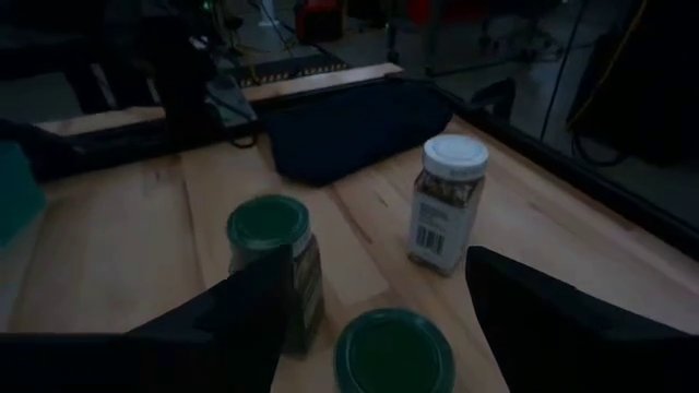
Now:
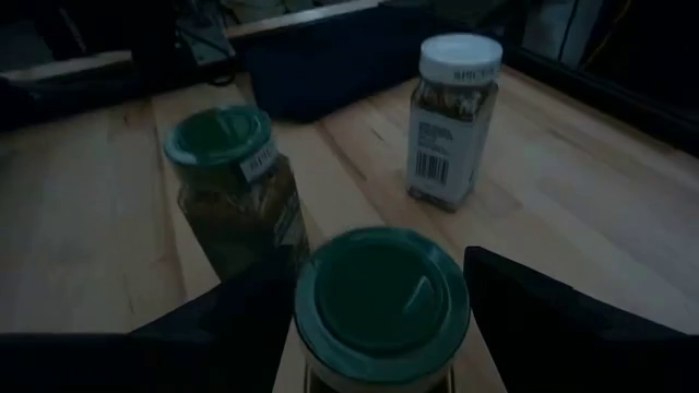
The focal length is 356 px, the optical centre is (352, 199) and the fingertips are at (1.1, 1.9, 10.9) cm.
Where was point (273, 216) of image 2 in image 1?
[304, 285]
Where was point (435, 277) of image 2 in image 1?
[433, 352]
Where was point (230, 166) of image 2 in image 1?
[279, 250]
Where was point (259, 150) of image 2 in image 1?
[300, 236]
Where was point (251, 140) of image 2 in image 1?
[295, 229]
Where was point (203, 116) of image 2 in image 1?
[255, 206]
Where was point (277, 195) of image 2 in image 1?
[308, 267]
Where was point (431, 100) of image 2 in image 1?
[431, 187]
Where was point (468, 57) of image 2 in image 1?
[461, 159]
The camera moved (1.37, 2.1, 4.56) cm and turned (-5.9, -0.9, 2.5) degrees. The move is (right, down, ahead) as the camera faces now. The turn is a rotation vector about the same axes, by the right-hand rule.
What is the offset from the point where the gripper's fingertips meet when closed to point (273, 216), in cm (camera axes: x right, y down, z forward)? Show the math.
In image 1: (304, 285)
Lens distortion: small
Without the rotation = (304, 285) rotated by (5.9, 0.9, -2.5) degrees = (313, 249)
Disparity in x = 313 - 273 = 40 px
Pixels from centre = 313 - 352 = -39 px
Depth = (focal length * move right - pixels from centre * move ahead) / disparity = (356 * 1.37 - (-39) * 4.56) / 40 = (487.72 - (-177.84)) / 40 = 665.56 / 40 = 16.6 cm
Right of the camera = (x - centre x) * depth / focal length = (273 - 352) * 16.6 / 356 = -3.7 cm
Down from the camera = (y - centre y) * depth / focal length = (216 - 199) * 16.6 / 356 = 0.8 cm
Offset = (right, down, depth) - fingertips = (-3.7, 0.8, 16.6) - (1.1, 1.9, 10.9) = (-4.8, -1.1, 5.7) cm
If I closed now, would that point be between the fingertips? no
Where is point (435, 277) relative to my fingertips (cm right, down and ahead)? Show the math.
In image 1: (433, 352)
Lens distortion: small
Without the rotation = (433, 352) rotated by (5.9, 0.9, -2.5) degrees = (441, 307)
Disparity in y = 307 - 277 = 30 px
Pixels from centre = 307 - 199 = 108 px
Depth = (focal length * move down - pixels from centre * move ahead) / disparity = (356 * 2.1 - 108 * 4.56) / 30 = (747.6 - 492.48) / 30 = 255.12 / 30 = 8.5 cm
Right of the camera = (x - centre x) * depth / focal length = (435 - 352) * 8.5 / 356 = 2.0 cm
Down from the camera = (y - centre y) * depth / focal length = (277 - 199) * 8.5 / 356 = 1.9 cm
Offset = (right, down, depth) - fingertips = (2.0, 1.9, 8.5) - (1.1, 1.9, 10.9) = (0.9, 0.0, -2.4) cm
If I closed now, would that point be between the fingertips? yes
